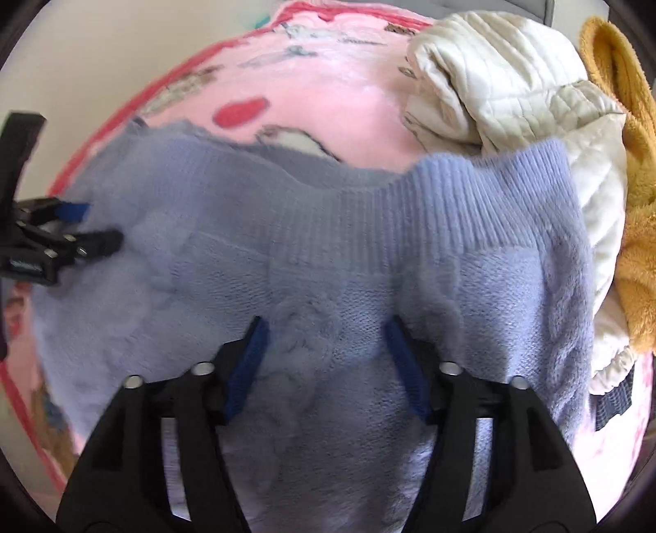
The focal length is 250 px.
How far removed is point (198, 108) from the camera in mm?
320

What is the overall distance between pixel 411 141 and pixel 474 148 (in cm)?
7.8

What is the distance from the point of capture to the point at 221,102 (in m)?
0.320

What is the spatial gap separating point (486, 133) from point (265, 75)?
1.282 feet

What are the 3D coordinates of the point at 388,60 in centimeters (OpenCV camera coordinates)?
(14.3, -45.3, 42.5)

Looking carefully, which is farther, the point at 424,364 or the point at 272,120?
the point at 272,120

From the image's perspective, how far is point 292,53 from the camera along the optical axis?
0.439 metres

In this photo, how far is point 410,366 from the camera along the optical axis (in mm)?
82

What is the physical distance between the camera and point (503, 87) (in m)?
0.154

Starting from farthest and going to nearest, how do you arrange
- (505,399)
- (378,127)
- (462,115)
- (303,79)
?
(303,79) > (378,127) > (462,115) > (505,399)

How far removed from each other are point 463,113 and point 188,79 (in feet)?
1.931

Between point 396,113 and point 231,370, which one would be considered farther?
point 396,113

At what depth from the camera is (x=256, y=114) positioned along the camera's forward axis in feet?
0.961

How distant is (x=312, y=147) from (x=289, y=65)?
297 mm

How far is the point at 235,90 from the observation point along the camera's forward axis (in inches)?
13.42

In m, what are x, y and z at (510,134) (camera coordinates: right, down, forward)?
(0.182, -0.122, 0.174)

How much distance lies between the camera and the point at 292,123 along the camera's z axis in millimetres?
282

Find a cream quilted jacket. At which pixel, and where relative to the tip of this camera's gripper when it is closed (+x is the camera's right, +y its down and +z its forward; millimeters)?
[492,74], offset (160, -215, 22)
